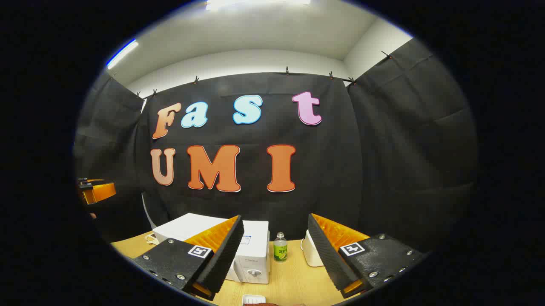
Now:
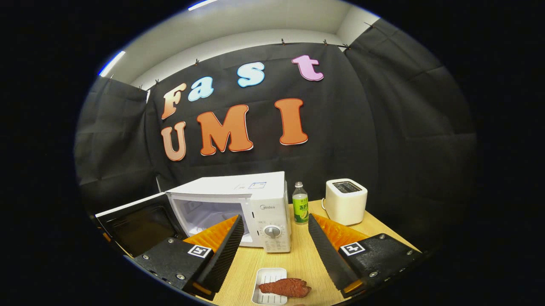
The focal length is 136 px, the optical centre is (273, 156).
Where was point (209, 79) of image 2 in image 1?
[205, 106]
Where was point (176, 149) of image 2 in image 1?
[164, 174]
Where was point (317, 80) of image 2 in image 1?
[314, 124]
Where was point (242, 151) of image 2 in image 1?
[229, 192]
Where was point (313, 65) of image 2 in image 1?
[313, 105]
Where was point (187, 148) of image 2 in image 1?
[175, 177]
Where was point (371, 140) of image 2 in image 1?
[356, 188]
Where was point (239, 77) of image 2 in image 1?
[235, 111]
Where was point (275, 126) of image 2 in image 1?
[264, 171]
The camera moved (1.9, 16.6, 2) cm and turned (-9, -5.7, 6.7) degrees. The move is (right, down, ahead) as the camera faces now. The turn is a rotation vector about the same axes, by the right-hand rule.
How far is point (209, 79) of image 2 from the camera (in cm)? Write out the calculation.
Match in image 1: (205, 106)
Lens distortion: too large to triangulate
Depth by eye ≈ 74.2 cm
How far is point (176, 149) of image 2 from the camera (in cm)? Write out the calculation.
Match in image 1: (164, 174)
Lens distortion: too large to triangulate
Depth by eye ≈ 78.4 cm
